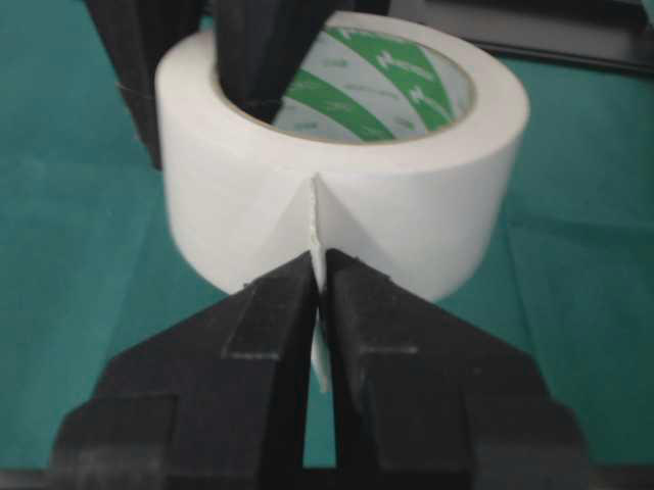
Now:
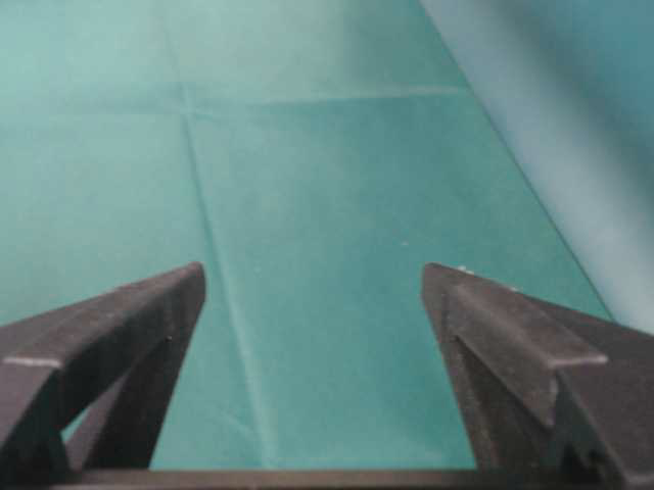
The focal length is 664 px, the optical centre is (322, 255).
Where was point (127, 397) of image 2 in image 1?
on the gripper
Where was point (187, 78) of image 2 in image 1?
hidden
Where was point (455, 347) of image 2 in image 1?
on the gripper
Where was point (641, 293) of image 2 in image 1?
out of view
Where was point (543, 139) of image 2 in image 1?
out of view
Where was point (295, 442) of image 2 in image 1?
out of view
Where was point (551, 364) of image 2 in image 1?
on the gripper
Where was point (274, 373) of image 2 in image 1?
hidden
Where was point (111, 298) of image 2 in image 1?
on the gripper
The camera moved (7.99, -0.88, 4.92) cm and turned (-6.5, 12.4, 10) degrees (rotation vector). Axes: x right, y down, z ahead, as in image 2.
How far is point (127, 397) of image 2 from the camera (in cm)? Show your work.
Match in image 1: it moves with the camera, so can't triangulate
Estimated depth ≈ 12.3 cm
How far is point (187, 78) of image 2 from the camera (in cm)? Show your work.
Match in image 1: hidden, so can't triangulate
Estimated depth ≈ 46.1 cm
